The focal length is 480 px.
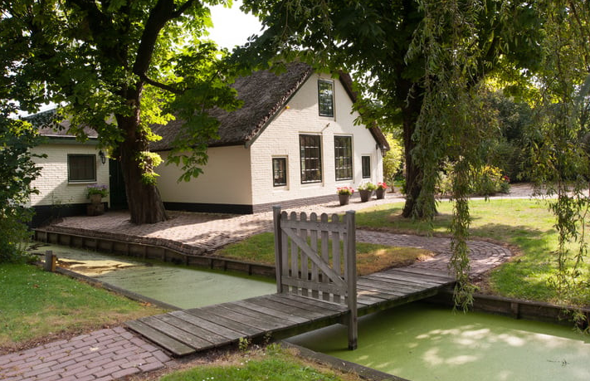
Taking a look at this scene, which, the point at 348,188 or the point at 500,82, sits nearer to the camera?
the point at 500,82

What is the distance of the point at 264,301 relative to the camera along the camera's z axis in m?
6.40

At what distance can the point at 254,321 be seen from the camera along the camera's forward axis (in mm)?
5527

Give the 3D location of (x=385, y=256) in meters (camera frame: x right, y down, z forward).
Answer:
(1.76, 1.28, 9.32)

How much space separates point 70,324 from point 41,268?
467cm

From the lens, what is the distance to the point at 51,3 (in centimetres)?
1359

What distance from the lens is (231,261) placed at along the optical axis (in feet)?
34.3

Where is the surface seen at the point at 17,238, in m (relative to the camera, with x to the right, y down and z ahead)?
(-5.73, 0.99, 9.88)

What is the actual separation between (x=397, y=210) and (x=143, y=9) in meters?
10.3

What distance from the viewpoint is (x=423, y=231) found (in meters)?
12.2

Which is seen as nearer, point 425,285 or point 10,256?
point 425,285

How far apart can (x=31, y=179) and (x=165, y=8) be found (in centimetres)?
644

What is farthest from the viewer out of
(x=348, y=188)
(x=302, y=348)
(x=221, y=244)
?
(x=348, y=188)

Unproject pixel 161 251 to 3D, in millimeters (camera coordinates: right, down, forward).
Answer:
(-3478, 1598, 12472)

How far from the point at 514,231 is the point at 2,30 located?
520 inches

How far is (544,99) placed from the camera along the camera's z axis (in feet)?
11.3

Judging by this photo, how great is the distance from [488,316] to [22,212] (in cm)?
907

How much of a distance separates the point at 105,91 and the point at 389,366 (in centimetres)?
1085

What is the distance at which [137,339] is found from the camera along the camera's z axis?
518 cm

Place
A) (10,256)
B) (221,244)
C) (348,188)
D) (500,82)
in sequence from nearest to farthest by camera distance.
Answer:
1. (10,256)
2. (221,244)
3. (500,82)
4. (348,188)

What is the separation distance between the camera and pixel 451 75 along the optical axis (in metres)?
3.74

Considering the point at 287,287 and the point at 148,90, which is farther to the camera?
the point at 148,90

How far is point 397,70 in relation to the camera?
1263cm
